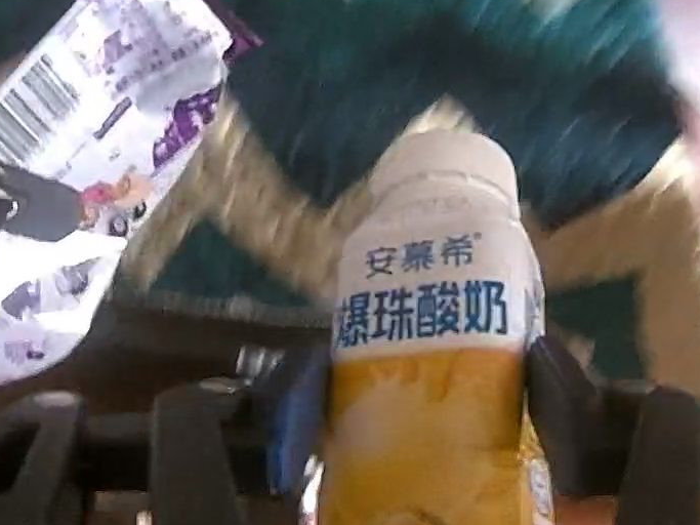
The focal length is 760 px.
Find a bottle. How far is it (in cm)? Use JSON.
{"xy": [435, 470], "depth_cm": 10.9}
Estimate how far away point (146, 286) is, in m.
0.554
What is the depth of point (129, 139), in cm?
22.1
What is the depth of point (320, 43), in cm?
50.7
